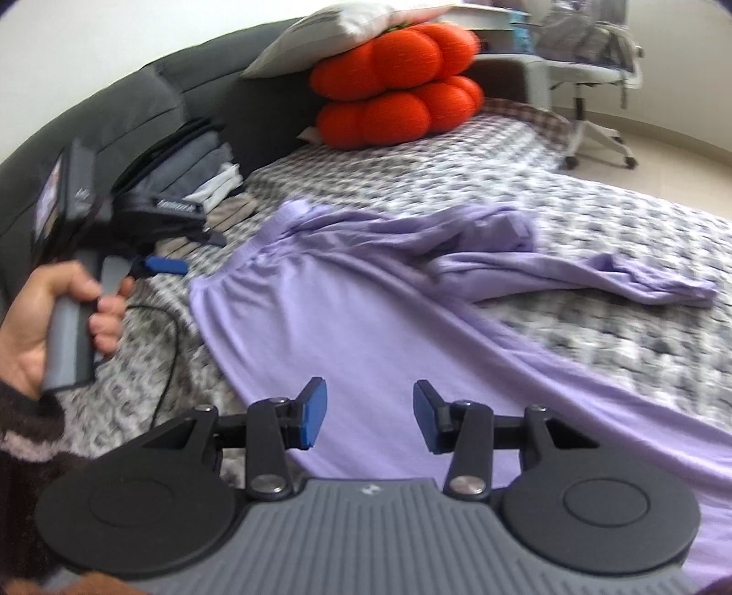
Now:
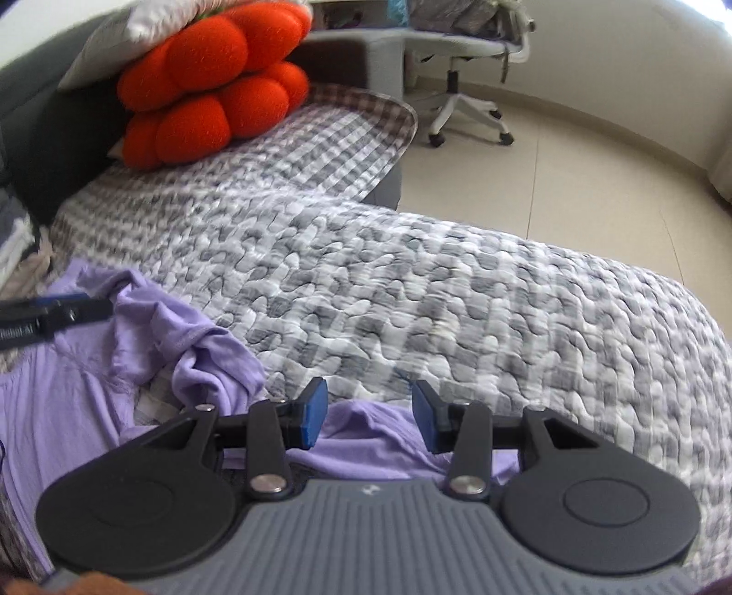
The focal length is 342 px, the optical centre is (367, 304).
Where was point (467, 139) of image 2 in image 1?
[597, 163]
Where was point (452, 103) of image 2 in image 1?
[581, 129]
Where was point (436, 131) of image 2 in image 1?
[571, 153]
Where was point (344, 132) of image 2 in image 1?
[518, 134]
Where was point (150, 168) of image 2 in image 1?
[351, 147]
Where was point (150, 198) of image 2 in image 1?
[367, 162]
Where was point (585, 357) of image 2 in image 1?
[724, 255]
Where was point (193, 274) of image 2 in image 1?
[450, 196]
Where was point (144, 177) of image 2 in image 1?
[346, 154]
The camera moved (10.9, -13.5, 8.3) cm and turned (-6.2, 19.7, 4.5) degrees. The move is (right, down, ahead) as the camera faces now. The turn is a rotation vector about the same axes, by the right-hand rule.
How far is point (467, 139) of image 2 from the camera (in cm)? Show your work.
Match in image 1: (597, 163)
Lens distortion: too large to triangulate
Estimated depth ≈ 129.5 cm
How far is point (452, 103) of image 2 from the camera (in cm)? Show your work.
Match in image 1: (581, 129)
Lens distortion: too large to triangulate
Estimated depth ≈ 126.2 cm
